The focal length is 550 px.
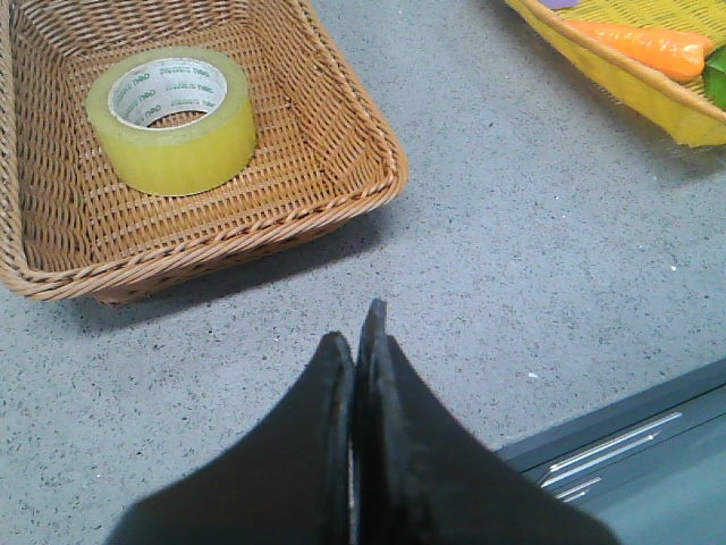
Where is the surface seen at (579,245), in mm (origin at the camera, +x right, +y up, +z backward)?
(153, 1, -396)

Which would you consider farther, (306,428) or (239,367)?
(239,367)

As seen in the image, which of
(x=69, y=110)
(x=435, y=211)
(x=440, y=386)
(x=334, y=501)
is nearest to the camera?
(x=334, y=501)

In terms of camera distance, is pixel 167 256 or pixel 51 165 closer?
pixel 167 256

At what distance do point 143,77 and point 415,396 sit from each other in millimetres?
396

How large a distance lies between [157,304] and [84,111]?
0.201 meters

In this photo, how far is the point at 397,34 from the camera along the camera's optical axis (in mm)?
556

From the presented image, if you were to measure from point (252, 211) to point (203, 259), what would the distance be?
9.1 centimetres

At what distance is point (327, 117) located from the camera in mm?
420

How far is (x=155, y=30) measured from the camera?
0.520 m

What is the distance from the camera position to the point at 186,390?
32.8 centimetres

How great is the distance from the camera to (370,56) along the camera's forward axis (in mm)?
533

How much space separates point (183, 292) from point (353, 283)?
113 mm

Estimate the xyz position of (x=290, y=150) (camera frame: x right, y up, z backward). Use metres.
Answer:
(-0.057, 0.075, -0.432)

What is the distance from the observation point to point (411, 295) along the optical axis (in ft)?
1.213

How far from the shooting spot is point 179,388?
329 mm

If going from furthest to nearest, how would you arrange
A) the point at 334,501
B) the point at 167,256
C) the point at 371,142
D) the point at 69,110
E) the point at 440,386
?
1. the point at 69,110
2. the point at 371,142
3. the point at 440,386
4. the point at 167,256
5. the point at 334,501

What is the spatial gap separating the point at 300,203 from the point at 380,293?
0.288 feet

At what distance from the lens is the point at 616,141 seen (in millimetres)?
460

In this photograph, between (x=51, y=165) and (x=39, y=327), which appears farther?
(x=51, y=165)

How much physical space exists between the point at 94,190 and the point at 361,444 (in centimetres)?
37.3

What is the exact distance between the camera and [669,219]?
1.348 feet

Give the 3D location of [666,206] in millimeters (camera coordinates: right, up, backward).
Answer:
(226, 31, -418)
